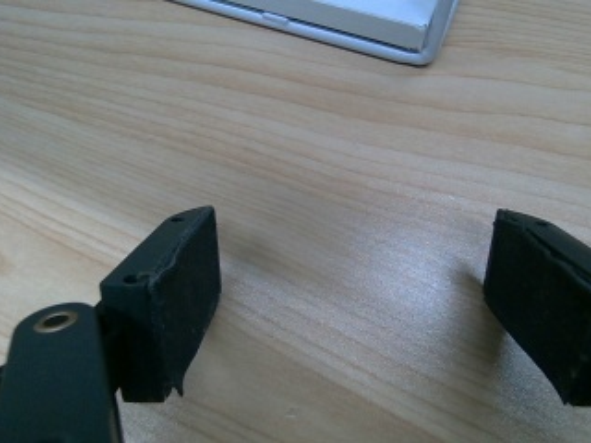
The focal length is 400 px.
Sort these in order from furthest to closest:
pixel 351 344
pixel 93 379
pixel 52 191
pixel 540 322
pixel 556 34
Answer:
pixel 556 34 > pixel 52 191 > pixel 351 344 > pixel 540 322 > pixel 93 379

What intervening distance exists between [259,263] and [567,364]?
7.3 centimetres

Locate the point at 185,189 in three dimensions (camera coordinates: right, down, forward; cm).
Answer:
(-3.2, -1.0, 12.2)

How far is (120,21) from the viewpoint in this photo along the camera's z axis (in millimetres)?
160

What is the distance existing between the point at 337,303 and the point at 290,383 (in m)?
0.02

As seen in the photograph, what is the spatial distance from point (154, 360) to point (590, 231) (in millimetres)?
116

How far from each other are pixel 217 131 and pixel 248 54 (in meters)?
0.04

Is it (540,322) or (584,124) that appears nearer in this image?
(540,322)

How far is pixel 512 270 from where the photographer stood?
81 mm

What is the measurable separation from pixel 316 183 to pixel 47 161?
0.277 feet

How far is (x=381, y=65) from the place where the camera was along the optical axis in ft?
0.47

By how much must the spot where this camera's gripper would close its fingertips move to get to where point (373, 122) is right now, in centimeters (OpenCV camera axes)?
(1.0, -3.9, 1.9)

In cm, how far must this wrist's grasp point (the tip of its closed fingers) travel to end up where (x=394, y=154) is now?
3.4

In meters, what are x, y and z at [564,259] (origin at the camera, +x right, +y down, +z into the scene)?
(0.048, 0.007, 0.068)

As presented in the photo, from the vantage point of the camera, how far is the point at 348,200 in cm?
11.7

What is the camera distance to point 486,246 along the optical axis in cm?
10.8

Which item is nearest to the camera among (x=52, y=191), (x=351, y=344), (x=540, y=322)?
(x=540, y=322)

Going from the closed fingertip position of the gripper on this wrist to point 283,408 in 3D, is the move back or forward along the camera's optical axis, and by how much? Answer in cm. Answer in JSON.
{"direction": "back", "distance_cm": 2.0}

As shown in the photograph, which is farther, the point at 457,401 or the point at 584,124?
the point at 584,124

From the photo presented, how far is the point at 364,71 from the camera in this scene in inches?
5.57

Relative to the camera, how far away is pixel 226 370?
9.7 cm

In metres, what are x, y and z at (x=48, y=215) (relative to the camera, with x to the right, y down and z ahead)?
(-0.071, -0.002, 0.120)

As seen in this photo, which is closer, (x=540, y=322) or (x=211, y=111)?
(x=540, y=322)

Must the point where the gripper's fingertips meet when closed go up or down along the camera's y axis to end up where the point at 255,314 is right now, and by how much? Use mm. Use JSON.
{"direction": "down", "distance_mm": 17}

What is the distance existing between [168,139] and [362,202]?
65 mm

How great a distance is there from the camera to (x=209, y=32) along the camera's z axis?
15.5 cm

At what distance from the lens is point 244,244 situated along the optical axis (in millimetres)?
112
